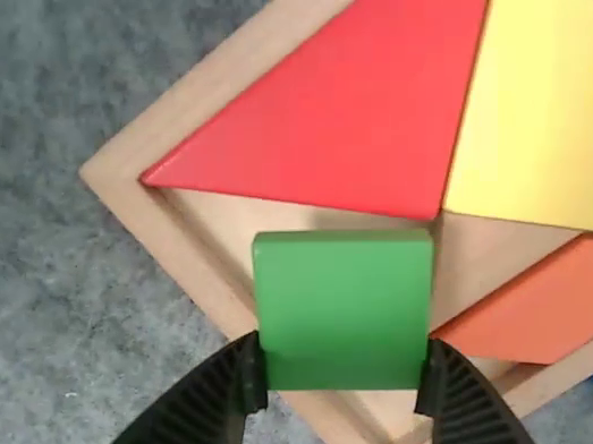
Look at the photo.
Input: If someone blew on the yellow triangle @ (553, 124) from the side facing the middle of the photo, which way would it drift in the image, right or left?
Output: Right
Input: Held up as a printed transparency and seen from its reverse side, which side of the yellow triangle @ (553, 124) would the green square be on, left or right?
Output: Right
